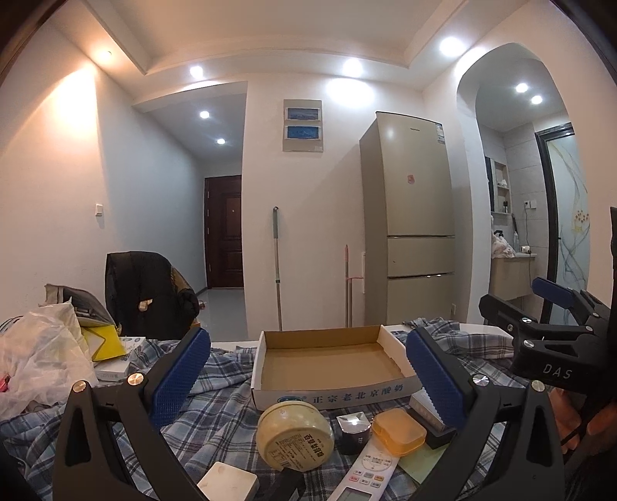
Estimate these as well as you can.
Checking: how far is pixel <441, 219> from pixel <272, 206>, in m? Answer in JSON.

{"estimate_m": 1.21}

How far away does pixel <485, 134> sit from the point where this was shot, in m? Answer in JSON.

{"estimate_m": 1.85}

What's the camera's distance to pixel <272, 206>, in m? Answer in JSON.

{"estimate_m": 1.74}

dist pixel <177, 378> to pixel <485, 134>, in m? Answer in JSON.

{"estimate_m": 3.11}

What is the Euclidean distance between pixel <179, 152> and pixel <467, 107>, in m? Answer in JSON.

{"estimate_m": 3.66}

Can you tell how far pixel <428, 221> is from the camera, in m? Answer in JSON.

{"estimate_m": 1.34}

Looking at this photo, is pixel <179, 152> farther from the camera than pixel <467, 107>? Answer in JSON.

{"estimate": true}

